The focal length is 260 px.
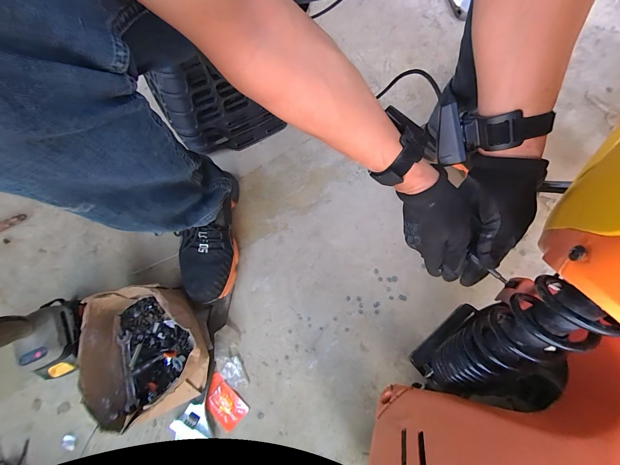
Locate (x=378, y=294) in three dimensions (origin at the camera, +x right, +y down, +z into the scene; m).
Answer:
(0.139, 0.126, 0.528)

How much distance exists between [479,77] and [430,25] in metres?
0.640

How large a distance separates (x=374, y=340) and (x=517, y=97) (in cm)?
43.3

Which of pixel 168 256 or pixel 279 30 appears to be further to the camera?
pixel 168 256

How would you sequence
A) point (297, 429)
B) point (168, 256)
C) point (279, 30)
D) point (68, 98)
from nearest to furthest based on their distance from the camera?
point (68, 98) → point (279, 30) → point (297, 429) → point (168, 256)

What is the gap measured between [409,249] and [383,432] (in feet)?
1.175

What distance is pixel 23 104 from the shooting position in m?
0.128

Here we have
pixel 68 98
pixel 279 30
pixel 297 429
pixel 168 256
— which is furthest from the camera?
pixel 168 256

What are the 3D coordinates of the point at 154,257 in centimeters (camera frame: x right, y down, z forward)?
(-32.4, 5.2, 54.1)

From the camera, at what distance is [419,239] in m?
0.318

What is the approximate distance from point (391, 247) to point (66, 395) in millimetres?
673

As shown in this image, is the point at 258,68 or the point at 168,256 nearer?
the point at 258,68

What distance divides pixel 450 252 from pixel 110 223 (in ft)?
1.188

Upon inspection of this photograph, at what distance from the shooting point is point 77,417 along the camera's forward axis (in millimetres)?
456

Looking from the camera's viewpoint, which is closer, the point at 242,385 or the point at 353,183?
the point at 242,385

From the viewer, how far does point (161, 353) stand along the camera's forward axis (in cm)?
46.4

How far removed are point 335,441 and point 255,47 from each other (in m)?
0.574

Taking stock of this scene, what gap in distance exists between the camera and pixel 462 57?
0.412 metres

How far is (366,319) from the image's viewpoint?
0.515 meters

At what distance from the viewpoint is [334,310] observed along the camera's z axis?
0.517m

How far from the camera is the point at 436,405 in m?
0.234

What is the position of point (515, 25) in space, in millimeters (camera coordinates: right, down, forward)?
(169, -170, 214)

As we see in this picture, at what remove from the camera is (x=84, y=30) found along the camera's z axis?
14.2 cm
